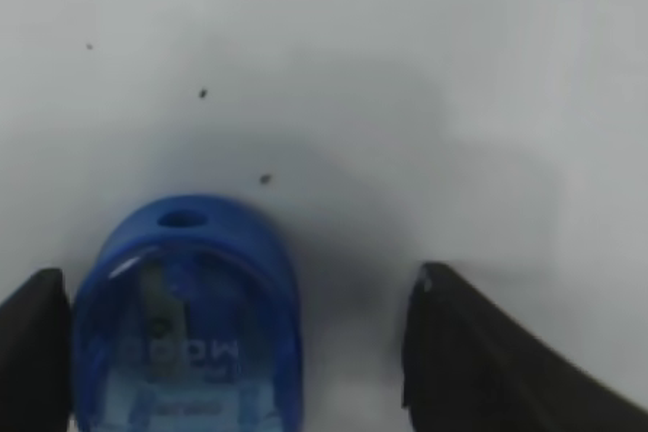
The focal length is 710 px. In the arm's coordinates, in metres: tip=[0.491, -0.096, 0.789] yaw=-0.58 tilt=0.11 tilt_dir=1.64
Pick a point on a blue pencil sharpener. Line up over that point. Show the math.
Blue pencil sharpener: at (186, 313)
Going straight down, the gripper lands at: (236, 286)
Offset right in the image ≈ -0.006 m
Offset up in the image ≈ 0.004 m
Image right, in the arm's axes = (cos(yaw), sin(yaw)) = (cos(-0.58), sin(-0.58)) = (0.836, -0.548)
Image up, in the arm's axes = (-sin(yaw), cos(yaw)) = (0.548, 0.836)
Move = offset right × image right + offset up × image up = -0.006 × (0.836, -0.548) + 0.004 × (0.548, 0.836) = (-0.003, 0.007) m
Goal = tip + move = (0.491, -0.096) + (-0.003, 0.007) = (0.488, -0.089) m
Distance to move = √((-0.003)² + 0.007²) = 0.008 m
Lined up before moving (within 0.02 m)? 0.008 < 0.02, so yes
